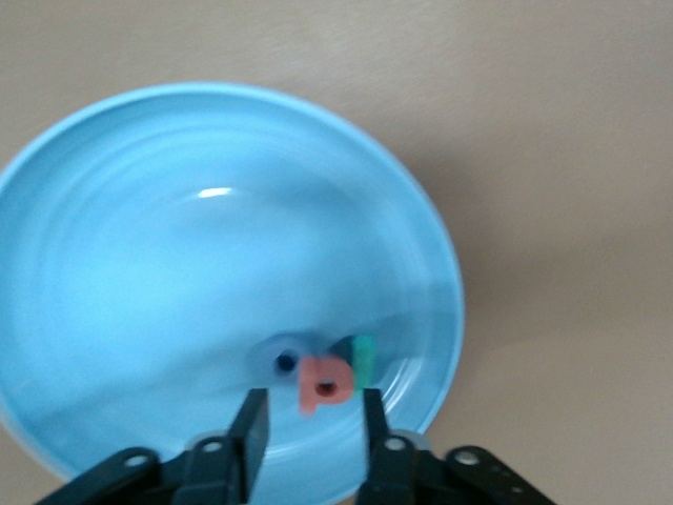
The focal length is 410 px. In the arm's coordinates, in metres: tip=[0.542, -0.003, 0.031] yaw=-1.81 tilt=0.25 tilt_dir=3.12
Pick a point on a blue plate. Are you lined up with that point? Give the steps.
Blue plate: at (159, 230)
Where the gripper would land: (314, 391)
Error right in the image ≈ -0.063 m
Error up in the image ≈ 0.068 m
Image right, in the arm's axes = (cos(yaw), sin(yaw)) = (cos(-1.81), sin(-1.81)) = (-0.237, -0.972)
Image up, in the arm's axes = (-sin(yaw), cos(yaw)) = (0.972, -0.237)
Move = error right × image right + error up × image up = -0.063 × (-0.237, -0.972) + 0.068 × (0.972, -0.237) = (0.081, 0.045) m
Target = tip + move = (0.542, -0.003) + (0.081, 0.045) = (0.623, 0.042) m
Length of the move = √(0.081² + 0.045²) = 0.093 m
Lined up (within 0.02 m)? 0.093 ≥ 0.02, so no
